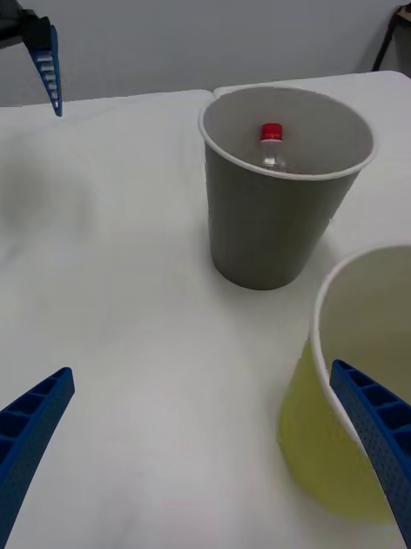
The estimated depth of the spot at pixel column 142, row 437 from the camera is 386mm.
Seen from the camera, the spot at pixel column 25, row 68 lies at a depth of 1196mm.
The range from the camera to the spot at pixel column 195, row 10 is 1261mm.
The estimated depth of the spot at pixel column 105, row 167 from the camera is 693mm.
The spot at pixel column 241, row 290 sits 529mm from the camera.
